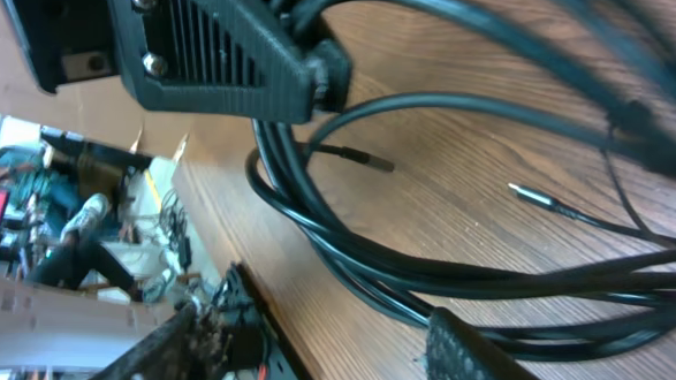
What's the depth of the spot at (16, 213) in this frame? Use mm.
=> About 2539 millimetres
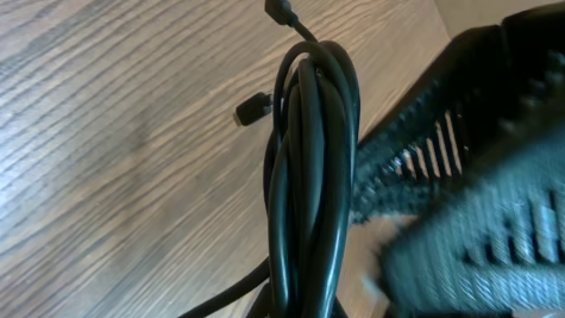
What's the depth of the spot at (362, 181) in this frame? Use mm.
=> About 125 millimetres
